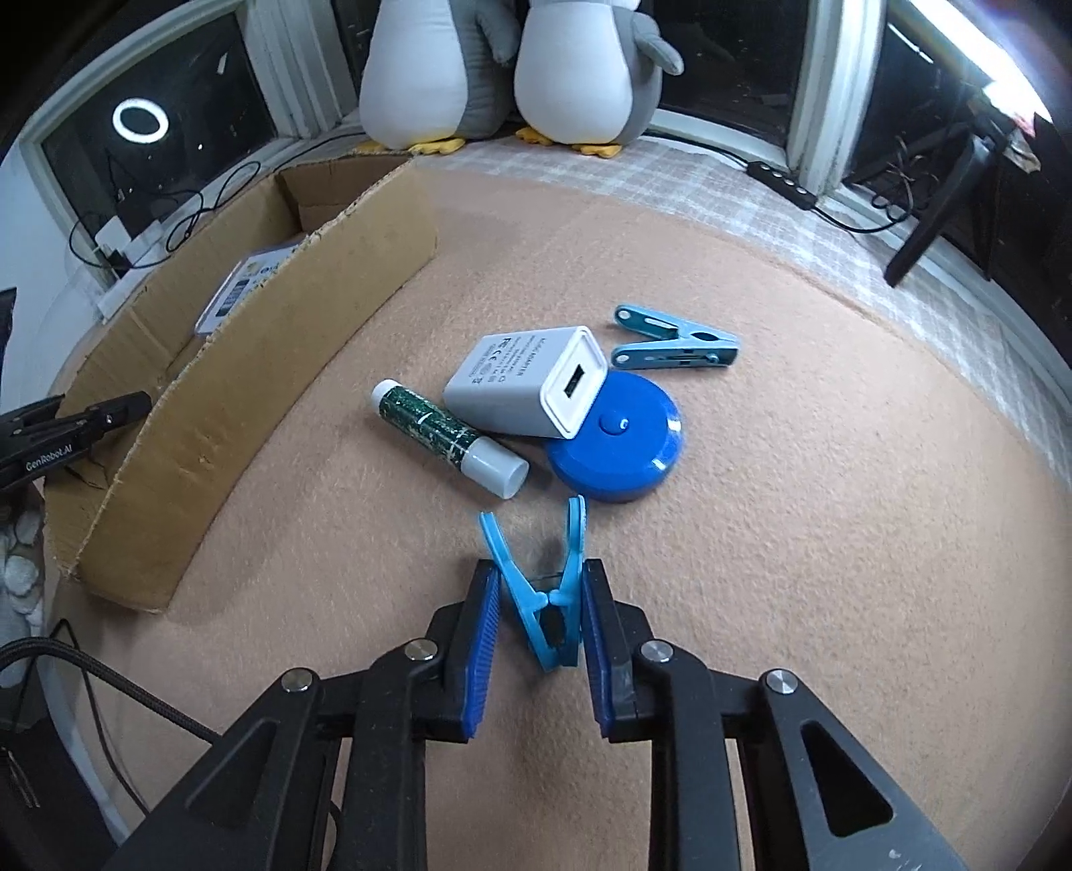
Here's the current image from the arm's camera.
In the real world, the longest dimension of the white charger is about 53 millimetres.
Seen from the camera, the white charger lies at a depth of 122 millimetres.
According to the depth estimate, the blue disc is 137 millimetres from the camera.
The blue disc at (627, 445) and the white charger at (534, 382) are 39 millimetres apart.
